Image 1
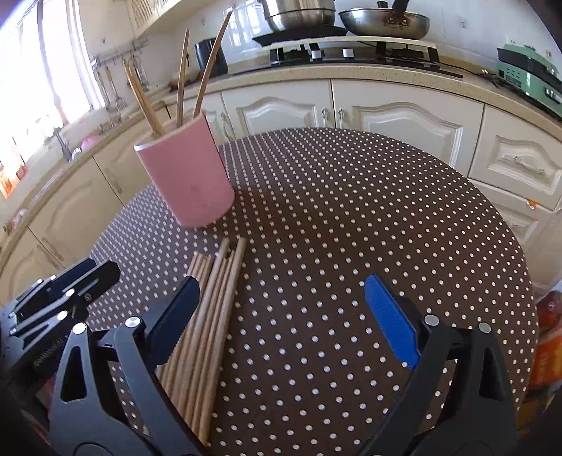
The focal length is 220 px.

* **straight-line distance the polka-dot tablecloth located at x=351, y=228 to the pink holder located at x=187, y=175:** 16.7 centimeters.
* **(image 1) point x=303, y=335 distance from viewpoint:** 13.7 centimeters.
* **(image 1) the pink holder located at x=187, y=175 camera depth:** 19.8 centimeters.
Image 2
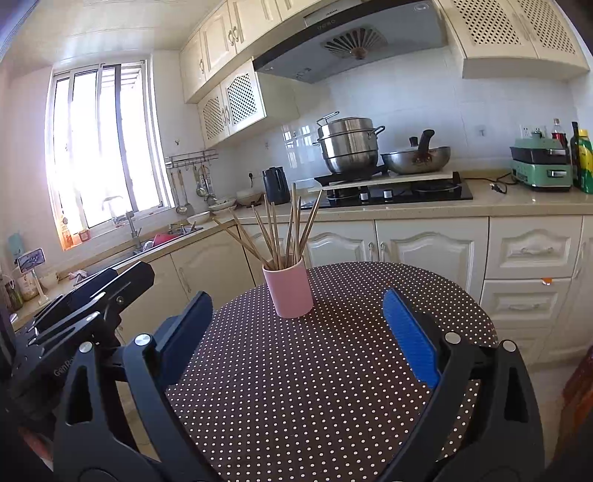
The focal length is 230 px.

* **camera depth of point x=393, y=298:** 10.0 centimeters.
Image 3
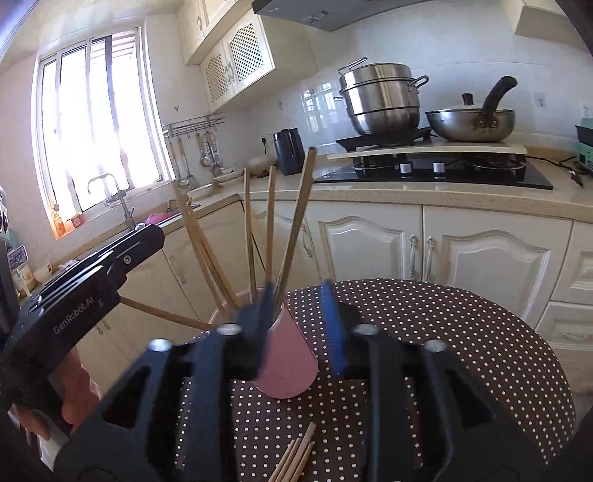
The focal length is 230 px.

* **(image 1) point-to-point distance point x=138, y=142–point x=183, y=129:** 7.1 centimeters.
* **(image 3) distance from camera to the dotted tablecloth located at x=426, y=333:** 23.7 centimeters.
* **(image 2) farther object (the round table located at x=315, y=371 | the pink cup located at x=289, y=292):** The pink cup.
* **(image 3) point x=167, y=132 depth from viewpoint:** 123.3 centimeters.
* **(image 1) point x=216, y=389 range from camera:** 11.2 centimeters.
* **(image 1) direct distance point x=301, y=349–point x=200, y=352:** 7.6 centimeters.
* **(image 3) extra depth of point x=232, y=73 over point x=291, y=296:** 70.2 centimeters.
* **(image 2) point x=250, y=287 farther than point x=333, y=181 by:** 36.1 centimeters.
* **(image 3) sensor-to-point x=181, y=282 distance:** 89.0 centimeters.
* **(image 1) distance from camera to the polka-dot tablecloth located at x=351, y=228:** 19.7 centimeters.
